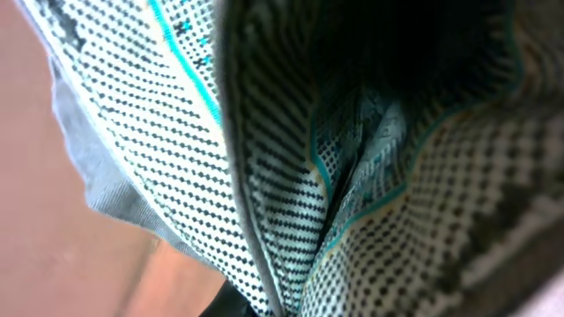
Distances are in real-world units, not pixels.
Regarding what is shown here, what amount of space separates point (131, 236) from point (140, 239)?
2.4cm

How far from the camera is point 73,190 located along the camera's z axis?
35.1cm

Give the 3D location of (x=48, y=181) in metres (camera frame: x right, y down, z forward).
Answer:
(-0.262, 0.028, 0.322)

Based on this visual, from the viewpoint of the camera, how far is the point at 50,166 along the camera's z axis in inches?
12.41

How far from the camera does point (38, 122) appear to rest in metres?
0.29

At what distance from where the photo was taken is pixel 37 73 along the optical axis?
0.27 metres

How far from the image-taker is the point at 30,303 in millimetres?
369

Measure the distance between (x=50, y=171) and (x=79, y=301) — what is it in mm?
246

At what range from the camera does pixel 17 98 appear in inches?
10.39

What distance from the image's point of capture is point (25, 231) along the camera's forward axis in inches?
12.73

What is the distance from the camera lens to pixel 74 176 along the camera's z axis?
0.34 meters

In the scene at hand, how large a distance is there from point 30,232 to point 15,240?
0.01 metres

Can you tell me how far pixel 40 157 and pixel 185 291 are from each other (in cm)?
29.6

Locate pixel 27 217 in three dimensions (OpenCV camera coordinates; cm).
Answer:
(-28.4, 6.9, 32.0)

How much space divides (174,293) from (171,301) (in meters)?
0.02

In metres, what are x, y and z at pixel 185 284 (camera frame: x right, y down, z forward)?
(-0.156, 0.213, 0.473)

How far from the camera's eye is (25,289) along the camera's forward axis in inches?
14.02
